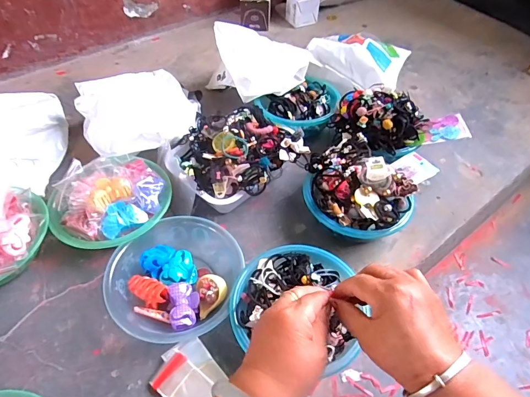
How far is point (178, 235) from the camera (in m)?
0.637
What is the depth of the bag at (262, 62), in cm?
98.3
